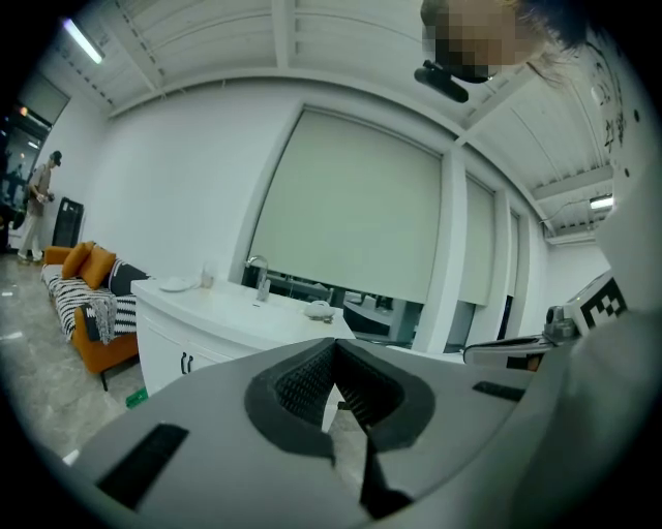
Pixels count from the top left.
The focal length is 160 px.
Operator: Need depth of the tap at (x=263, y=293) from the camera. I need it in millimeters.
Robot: Estimated at 823 millimeters.
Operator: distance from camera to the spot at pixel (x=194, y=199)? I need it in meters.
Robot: It's roughly 0.849 meters from the lens.
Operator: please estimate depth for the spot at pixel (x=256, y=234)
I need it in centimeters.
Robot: Somewhere near 108.0 centimeters.
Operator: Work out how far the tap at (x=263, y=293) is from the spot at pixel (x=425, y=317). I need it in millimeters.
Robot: That's roughly 1307 millimeters.
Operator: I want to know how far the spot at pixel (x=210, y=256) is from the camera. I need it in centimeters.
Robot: 86.5 centimeters.
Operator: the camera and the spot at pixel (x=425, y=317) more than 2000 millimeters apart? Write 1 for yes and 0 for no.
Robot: 0
